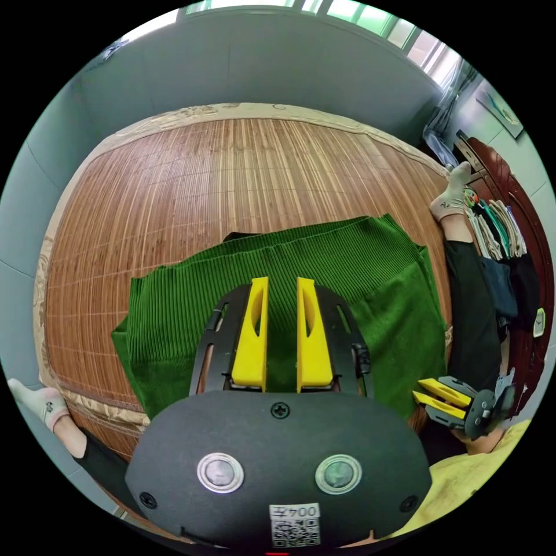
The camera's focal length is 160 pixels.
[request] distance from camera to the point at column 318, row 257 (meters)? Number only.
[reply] 0.232
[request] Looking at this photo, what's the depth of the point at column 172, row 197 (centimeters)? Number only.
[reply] 23.1
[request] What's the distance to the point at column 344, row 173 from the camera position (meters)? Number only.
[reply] 0.311
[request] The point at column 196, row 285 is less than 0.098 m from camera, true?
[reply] No.
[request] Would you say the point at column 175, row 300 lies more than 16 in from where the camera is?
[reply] No.
